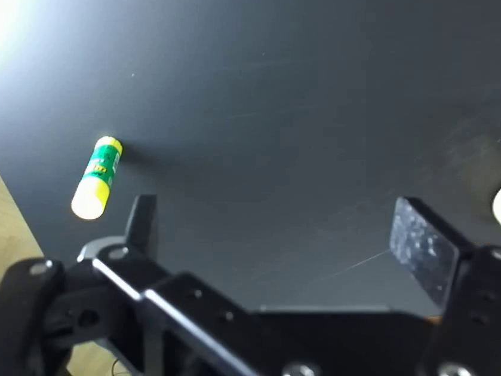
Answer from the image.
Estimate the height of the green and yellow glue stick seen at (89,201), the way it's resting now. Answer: approximately 11.5cm
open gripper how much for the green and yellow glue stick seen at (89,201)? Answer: approximately 2.9cm
